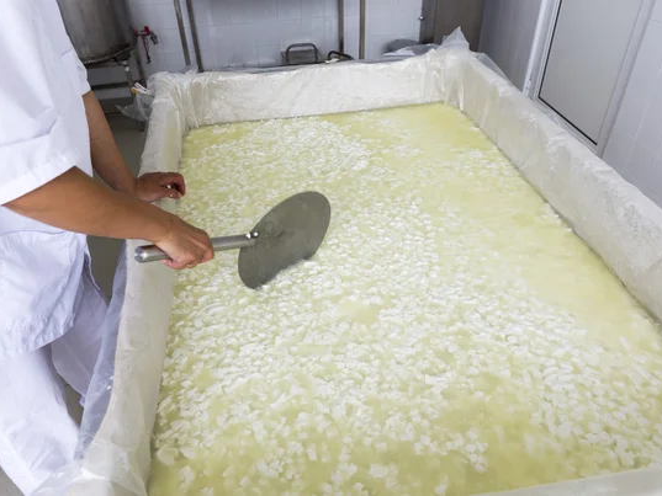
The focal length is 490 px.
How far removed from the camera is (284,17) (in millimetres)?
3571

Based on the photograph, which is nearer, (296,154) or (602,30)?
(296,154)

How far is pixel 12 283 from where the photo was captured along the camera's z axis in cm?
84

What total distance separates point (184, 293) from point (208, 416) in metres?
0.37

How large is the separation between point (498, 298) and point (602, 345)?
229 mm

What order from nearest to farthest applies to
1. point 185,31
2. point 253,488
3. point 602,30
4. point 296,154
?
point 253,488, point 296,154, point 602,30, point 185,31

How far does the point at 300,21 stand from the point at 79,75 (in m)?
2.83

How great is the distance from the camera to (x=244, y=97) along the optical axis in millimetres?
1960

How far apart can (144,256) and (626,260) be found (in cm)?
106

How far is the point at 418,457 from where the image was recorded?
85 centimetres

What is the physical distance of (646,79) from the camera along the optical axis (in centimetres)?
218

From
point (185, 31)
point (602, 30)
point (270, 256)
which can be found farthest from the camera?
point (185, 31)

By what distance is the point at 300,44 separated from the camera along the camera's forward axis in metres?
3.58

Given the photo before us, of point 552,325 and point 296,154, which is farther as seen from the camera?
point 296,154

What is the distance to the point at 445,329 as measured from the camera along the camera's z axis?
1.08m

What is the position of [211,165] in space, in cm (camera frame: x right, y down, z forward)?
(-42, -29, 172)

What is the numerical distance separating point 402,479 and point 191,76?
1.65 metres

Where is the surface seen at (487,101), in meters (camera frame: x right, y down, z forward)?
(0.58, -0.54, 1.82)

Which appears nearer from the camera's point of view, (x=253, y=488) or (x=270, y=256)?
(x=253, y=488)

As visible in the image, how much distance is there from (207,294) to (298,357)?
12.3 inches

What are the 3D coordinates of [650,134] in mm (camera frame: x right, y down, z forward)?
(1411, -501, 2187)

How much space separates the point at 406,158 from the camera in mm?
1715

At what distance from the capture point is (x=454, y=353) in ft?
3.37
